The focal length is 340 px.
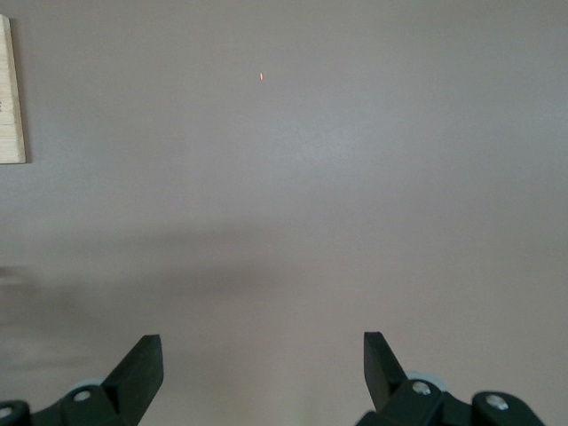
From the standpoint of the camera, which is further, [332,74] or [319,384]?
[319,384]

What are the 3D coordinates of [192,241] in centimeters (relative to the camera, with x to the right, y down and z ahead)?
(-16.9, 4.9, 61.8)

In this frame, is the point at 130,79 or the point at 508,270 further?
the point at 508,270

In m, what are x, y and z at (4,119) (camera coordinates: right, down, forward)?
(-0.477, -0.161, 0.577)

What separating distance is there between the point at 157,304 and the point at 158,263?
7.7 centimetres

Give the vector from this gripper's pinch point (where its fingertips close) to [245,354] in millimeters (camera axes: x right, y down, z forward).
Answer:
(-65, 201, 473)

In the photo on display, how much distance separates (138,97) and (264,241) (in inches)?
13.20

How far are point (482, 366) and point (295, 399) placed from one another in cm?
36.7

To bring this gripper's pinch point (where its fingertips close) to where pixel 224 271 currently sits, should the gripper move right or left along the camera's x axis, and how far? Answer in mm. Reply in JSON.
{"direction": "left", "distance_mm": 100}

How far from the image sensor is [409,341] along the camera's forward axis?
25.49 inches

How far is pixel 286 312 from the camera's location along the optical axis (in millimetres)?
634

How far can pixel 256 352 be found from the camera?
2.092 feet

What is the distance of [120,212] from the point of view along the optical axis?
609mm

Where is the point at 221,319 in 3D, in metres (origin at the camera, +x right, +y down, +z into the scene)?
(-0.119, 0.194, 0.630)

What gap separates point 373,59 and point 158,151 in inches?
16.27

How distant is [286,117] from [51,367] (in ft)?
2.052

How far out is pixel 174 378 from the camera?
63.5 cm

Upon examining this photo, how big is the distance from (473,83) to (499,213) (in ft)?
0.795

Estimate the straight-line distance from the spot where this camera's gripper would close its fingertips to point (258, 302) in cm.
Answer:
47.9

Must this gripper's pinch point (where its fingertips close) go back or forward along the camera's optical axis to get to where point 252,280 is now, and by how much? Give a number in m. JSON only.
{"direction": "forward", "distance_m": 0.463}

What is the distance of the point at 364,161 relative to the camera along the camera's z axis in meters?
0.619

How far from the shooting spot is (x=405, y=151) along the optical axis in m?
0.620

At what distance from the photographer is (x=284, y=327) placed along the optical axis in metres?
0.636

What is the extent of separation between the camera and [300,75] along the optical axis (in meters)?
0.603
